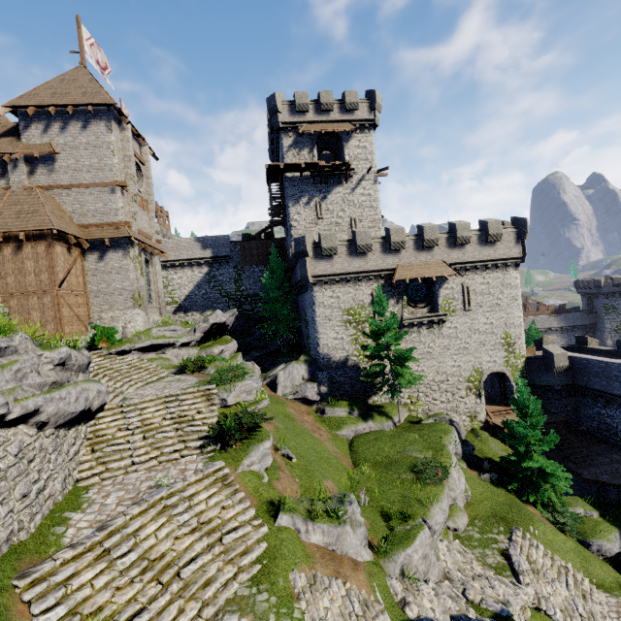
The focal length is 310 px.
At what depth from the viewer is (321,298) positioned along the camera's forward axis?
87.8 ft

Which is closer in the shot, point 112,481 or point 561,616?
point 112,481

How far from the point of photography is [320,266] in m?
26.3

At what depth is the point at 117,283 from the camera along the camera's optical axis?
71.5 feet

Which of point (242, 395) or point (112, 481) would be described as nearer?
point (112, 481)

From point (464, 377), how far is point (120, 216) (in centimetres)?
3086

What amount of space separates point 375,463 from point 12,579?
1681 cm

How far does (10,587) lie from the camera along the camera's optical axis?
21.3ft

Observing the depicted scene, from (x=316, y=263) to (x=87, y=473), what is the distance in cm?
1999

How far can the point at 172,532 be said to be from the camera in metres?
8.93

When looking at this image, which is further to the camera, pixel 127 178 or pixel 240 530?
pixel 127 178

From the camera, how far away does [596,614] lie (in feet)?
45.1

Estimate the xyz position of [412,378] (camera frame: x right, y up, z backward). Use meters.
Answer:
(8.00, -5.35, -24.27)

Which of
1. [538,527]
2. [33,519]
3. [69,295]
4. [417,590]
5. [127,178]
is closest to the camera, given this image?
[33,519]

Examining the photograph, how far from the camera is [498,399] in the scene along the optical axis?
3070 centimetres

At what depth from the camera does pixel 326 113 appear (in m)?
31.6

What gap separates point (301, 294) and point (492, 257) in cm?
1875

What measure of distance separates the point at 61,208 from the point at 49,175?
2409 millimetres

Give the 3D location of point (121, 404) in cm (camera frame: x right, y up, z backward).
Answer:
(-829, -411, -1363)

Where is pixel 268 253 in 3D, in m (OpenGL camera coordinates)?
(-5.33, 7.16, -39.19)

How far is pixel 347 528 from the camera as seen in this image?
1095 cm

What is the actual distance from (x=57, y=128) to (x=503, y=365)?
3996cm

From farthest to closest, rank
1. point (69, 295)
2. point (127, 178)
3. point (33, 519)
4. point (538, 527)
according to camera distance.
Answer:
point (127, 178) > point (69, 295) > point (538, 527) > point (33, 519)
